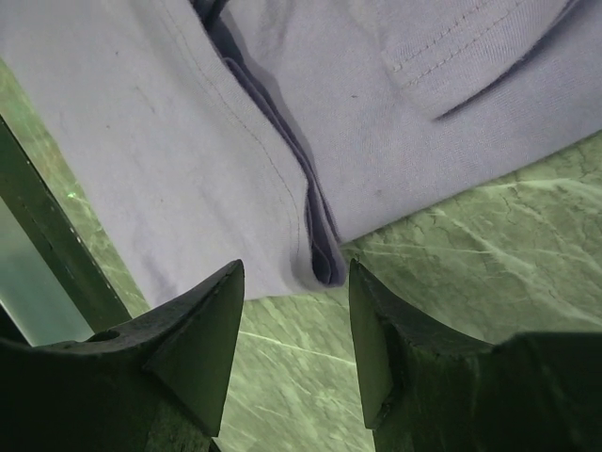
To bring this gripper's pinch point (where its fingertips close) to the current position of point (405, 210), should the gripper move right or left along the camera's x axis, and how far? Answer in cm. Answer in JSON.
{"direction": "right", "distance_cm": 4.4}

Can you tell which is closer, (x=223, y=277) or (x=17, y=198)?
(x=223, y=277)

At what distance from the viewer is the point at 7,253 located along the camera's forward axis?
20.17 inches

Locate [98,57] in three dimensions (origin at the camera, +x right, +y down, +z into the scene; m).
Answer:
(-0.124, -0.098, 0.215)

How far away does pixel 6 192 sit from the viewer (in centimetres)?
40.4

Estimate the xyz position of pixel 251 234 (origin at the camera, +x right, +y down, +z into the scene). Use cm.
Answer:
(-3.1, 0.5, 20.1)

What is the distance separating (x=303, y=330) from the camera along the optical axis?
0.22 metres

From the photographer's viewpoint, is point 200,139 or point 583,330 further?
point 200,139

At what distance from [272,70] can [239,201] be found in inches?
2.77

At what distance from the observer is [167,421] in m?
0.07

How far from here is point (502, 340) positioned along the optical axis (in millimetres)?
149

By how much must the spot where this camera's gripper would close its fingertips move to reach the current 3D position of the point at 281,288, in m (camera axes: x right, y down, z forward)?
(-0.009, 0.016, 0.050)

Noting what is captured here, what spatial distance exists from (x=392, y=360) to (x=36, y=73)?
1.052 ft

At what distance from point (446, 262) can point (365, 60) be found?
83 millimetres

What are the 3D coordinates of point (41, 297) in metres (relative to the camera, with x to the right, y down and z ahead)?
(-0.374, 0.102, 0.513)

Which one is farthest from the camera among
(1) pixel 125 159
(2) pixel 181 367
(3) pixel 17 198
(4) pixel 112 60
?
(3) pixel 17 198

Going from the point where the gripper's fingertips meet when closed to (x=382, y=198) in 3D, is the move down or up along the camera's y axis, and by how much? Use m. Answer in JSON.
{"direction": "up", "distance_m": 0.029}

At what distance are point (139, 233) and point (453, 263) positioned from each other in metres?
0.21

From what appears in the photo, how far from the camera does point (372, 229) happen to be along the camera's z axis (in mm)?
159

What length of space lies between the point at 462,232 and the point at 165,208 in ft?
0.58

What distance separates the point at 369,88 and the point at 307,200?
2.12 inches

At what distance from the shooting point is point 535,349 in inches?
1.29

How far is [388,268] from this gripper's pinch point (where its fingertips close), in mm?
44

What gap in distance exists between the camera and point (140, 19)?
0.17m

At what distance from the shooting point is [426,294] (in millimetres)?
160

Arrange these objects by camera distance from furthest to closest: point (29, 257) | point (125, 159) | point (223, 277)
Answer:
point (29, 257) → point (125, 159) → point (223, 277)

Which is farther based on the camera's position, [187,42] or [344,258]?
[344,258]
